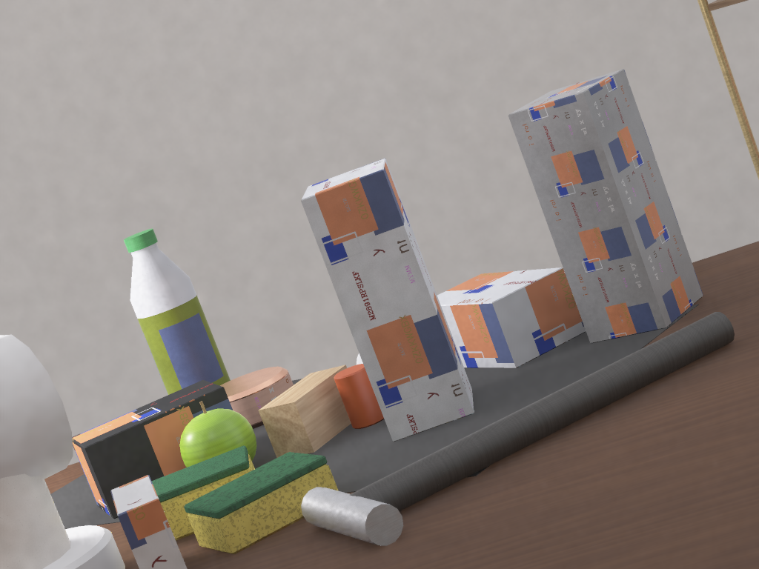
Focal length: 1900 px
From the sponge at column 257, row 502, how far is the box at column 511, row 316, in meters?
0.32

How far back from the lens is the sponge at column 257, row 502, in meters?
1.33

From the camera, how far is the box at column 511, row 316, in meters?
1.55

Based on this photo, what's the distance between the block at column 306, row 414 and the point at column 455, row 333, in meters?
0.16

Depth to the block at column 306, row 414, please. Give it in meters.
1.53

